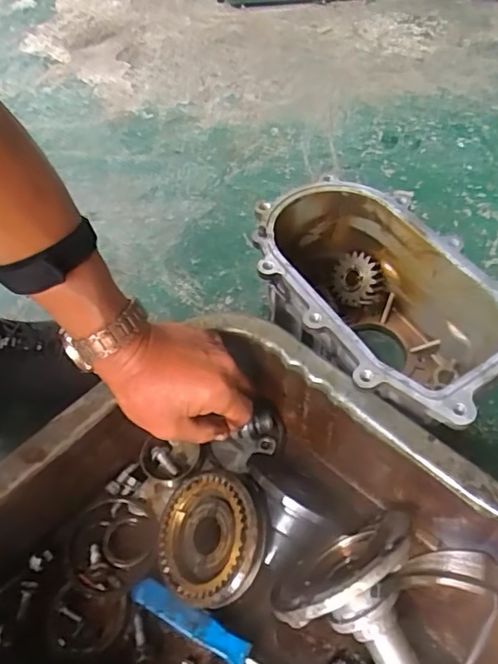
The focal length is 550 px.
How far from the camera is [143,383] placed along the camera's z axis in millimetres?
407

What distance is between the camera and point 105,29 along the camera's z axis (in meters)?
0.965

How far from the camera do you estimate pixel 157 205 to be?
0.704 meters

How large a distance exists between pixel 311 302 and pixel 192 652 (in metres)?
0.274

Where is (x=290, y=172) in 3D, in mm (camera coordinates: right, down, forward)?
(57, -220, 737)

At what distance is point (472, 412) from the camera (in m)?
0.384

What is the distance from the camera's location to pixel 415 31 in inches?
37.48

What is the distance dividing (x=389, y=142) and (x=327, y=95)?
16.4 cm

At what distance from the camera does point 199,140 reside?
77.6 cm

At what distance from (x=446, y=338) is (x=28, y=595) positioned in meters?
0.414

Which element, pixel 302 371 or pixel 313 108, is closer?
pixel 302 371

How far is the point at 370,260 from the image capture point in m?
0.553

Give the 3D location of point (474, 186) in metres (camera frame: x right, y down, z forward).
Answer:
(0.302, -0.195, 0.705)

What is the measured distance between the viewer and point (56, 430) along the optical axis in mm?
417

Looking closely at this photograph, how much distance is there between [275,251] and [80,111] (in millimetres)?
510

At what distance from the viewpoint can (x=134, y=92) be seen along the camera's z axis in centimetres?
84.6

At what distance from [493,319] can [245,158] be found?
440 mm

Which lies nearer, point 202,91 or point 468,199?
point 468,199

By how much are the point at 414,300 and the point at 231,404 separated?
239mm

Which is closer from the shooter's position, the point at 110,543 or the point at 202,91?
the point at 110,543

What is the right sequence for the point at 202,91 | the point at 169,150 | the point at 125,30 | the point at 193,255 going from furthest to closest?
the point at 125,30, the point at 202,91, the point at 169,150, the point at 193,255

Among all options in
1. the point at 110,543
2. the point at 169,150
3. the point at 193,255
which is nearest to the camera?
the point at 110,543

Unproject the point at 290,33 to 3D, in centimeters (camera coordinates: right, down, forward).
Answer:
(7.6, -55.0, 96.6)
